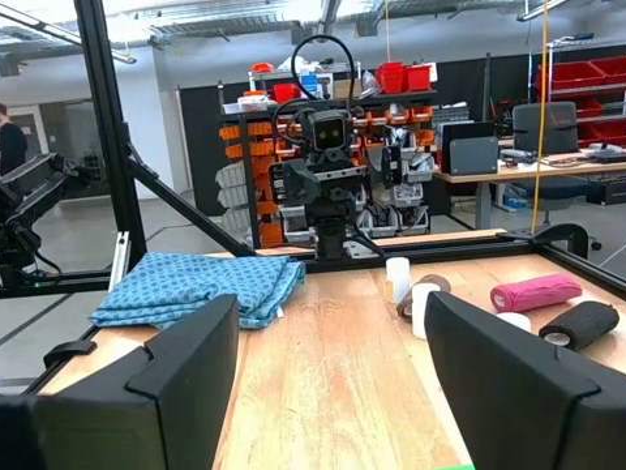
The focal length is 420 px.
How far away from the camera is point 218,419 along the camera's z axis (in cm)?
8.6

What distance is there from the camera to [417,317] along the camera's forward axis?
51.0 cm

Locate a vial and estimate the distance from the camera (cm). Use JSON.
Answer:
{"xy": [397, 277], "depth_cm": 58.5}

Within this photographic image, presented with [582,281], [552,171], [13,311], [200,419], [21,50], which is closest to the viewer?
[200,419]

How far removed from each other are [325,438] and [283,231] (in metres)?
2.354

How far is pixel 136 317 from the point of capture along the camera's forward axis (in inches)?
23.17

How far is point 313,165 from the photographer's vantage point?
1.924ft

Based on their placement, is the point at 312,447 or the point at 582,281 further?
the point at 582,281

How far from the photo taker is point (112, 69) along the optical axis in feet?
2.240

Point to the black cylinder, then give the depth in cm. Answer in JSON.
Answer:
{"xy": [575, 323], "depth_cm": 45.0}

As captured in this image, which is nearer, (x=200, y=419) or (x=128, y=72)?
(x=200, y=419)

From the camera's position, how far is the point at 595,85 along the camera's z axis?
3.851m

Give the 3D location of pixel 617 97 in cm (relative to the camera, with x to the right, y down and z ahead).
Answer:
(274.3, -124.3, 393.5)

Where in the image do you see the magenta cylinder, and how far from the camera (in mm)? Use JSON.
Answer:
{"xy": [536, 290], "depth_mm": 545}

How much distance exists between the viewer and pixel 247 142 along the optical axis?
2.605m

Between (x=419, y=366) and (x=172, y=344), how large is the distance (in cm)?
42.0

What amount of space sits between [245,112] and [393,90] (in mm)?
898

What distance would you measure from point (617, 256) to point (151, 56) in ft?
16.610

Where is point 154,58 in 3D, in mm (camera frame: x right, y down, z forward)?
(-1914, -2127, 4960)

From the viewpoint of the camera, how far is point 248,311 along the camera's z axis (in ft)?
1.870
